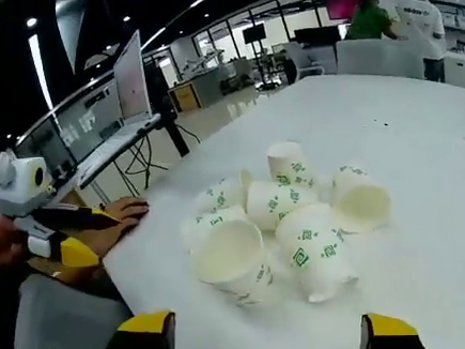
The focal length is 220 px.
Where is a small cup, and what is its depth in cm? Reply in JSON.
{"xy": [290, 167], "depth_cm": 30.2}
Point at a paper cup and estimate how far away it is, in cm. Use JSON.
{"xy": [361, 202], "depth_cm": 25.5}
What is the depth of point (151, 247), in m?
0.362
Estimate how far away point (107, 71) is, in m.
3.900
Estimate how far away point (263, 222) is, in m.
0.282
